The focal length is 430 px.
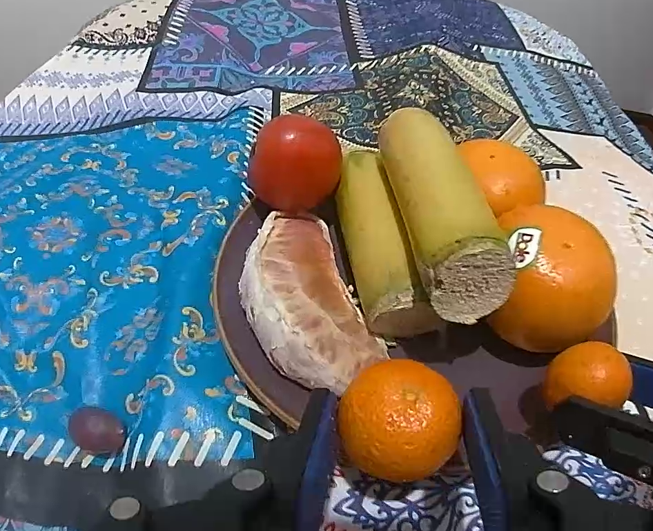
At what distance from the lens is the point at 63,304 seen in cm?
18.2

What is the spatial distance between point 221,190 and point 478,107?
0.249 metres

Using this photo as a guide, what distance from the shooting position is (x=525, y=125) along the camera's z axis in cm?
34.9

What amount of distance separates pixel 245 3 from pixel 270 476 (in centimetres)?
50.0

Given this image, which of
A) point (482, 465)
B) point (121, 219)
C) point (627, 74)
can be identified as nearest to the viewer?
point (482, 465)

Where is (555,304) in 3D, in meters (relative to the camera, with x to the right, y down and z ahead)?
(0.087, 0.014, 0.145)

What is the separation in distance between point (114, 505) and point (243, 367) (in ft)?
0.294

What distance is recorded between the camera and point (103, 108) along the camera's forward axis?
304 millimetres

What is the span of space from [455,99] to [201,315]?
0.953ft

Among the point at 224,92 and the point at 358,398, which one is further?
the point at 224,92

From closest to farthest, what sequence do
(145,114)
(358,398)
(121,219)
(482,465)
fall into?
1. (482,465)
2. (358,398)
3. (121,219)
4. (145,114)

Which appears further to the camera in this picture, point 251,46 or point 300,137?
point 251,46

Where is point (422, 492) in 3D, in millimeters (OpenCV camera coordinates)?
(34, 88, 144)

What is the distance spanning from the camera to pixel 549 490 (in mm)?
64

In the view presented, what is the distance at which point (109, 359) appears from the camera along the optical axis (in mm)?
170

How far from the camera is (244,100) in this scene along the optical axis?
1.059 feet

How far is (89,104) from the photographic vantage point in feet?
1.012

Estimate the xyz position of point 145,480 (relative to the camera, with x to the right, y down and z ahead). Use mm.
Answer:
(-74, 80, 139)

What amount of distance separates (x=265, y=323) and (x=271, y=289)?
0.013 metres

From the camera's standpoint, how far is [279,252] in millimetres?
180

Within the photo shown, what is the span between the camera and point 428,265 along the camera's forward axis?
0.140m

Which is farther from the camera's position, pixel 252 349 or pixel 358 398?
pixel 252 349

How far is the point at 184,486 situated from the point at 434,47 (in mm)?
411
